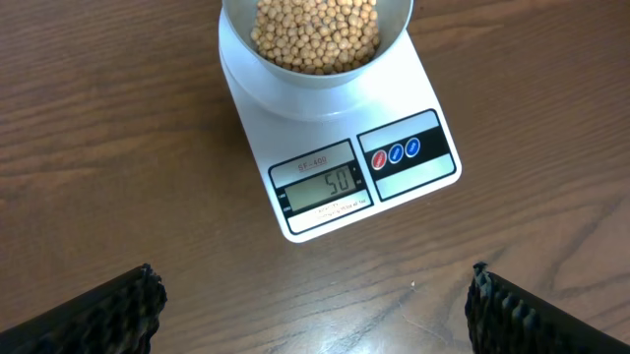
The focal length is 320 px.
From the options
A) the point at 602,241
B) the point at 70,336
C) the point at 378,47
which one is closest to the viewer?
the point at 70,336

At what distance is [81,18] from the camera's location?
27.2cm

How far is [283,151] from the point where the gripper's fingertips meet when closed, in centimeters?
16.2

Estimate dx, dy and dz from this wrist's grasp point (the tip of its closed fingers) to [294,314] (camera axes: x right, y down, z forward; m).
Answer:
(-0.017, 0.073, 0.155)

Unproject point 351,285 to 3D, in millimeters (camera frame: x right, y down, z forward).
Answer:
(27, 87, 257)

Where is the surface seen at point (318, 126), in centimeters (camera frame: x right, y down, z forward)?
(0.0, -4.0, 25.1)

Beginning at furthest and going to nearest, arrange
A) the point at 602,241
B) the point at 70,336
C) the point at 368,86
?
the point at 602,241 → the point at 368,86 → the point at 70,336

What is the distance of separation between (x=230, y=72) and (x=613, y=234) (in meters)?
0.35

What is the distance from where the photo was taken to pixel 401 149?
25.6 centimetres

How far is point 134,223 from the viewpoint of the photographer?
0.820 ft

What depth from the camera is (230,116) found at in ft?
0.88

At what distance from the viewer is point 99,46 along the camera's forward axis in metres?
0.27

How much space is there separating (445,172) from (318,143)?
106mm

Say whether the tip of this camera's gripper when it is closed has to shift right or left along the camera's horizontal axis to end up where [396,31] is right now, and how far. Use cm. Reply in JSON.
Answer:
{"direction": "right", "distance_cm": 5.1}

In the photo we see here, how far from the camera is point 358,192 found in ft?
0.82

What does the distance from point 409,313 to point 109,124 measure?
0.947 ft

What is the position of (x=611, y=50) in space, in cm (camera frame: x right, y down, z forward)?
(28.1, -12.2, 30.4)

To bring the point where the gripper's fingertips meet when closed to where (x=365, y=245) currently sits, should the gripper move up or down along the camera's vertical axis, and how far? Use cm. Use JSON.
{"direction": "down", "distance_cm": 2.2}

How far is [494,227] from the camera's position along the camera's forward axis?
27.2 centimetres

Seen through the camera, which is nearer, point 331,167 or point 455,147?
point 331,167

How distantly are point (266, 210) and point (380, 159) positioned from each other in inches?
3.95

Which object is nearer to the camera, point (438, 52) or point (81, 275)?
point (81, 275)

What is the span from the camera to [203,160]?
0.26 meters

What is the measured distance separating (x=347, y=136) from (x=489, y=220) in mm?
143

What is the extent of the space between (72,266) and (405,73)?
0.30 m

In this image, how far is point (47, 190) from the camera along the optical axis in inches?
9.82
